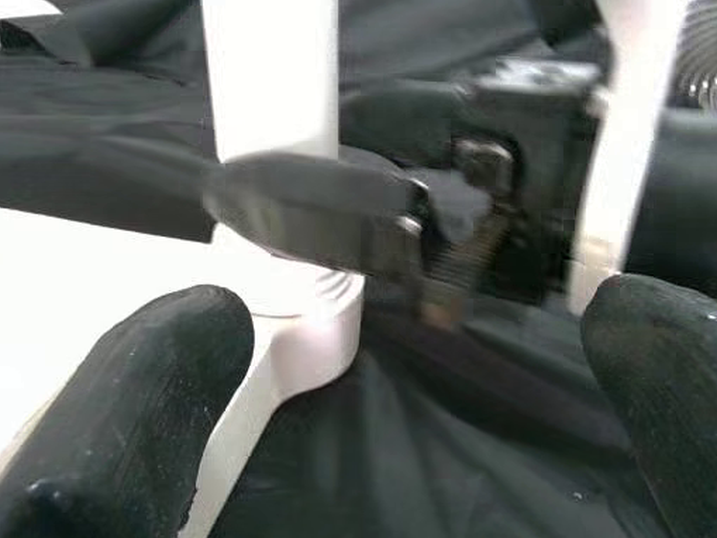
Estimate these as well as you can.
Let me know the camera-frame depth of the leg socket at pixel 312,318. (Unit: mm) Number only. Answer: 184
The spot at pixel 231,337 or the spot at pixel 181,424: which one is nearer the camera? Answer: spot at pixel 181,424
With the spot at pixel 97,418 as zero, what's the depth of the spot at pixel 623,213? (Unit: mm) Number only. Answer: 50
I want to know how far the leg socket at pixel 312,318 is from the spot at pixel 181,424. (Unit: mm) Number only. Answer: 114
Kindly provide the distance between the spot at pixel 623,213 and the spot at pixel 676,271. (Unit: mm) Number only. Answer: 20
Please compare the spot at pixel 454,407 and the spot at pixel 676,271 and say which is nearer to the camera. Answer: spot at pixel 676,271
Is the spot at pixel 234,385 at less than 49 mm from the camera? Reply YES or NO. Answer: NO
